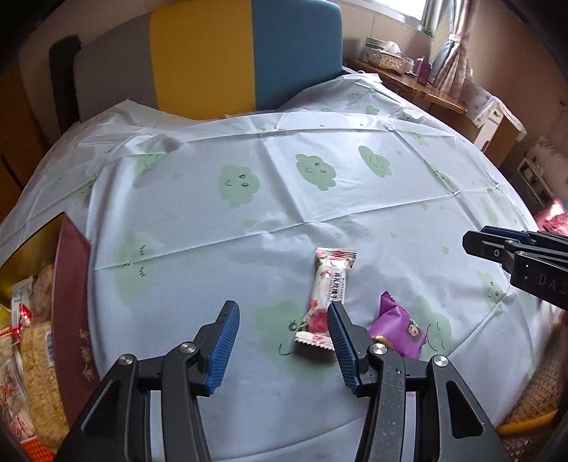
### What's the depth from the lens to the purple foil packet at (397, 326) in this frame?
Close to 12.0 cm.

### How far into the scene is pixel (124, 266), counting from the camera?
About 15.6 cm.

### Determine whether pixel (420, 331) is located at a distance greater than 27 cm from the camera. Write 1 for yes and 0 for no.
0

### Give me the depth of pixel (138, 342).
Roughly 12.6 cm from the viewpoint.

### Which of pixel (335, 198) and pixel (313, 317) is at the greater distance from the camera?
Pixel (335, 198) lies farther out.

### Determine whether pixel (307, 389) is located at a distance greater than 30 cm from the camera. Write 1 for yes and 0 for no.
0

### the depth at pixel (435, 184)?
25.9 cm or so.

